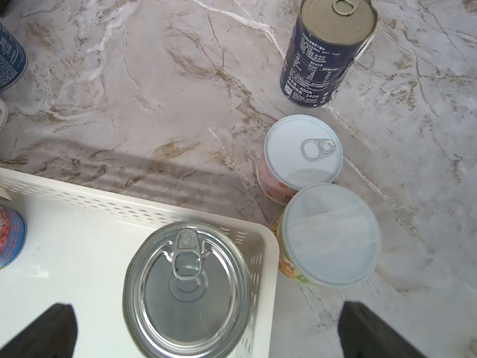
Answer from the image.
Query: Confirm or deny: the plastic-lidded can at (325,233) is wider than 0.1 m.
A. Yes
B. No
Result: B. No
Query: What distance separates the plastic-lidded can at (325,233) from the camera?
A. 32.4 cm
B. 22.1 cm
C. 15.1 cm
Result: B. 22.1 cm
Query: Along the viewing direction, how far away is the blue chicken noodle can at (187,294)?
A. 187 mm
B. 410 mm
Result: A. 187 mm
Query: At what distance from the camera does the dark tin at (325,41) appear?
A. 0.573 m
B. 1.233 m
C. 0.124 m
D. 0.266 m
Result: D. 0.266 m
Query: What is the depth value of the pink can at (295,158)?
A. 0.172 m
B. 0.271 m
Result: B. 0.271 m
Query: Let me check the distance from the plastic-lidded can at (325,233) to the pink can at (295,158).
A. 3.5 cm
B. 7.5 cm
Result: B. 7.5 cm
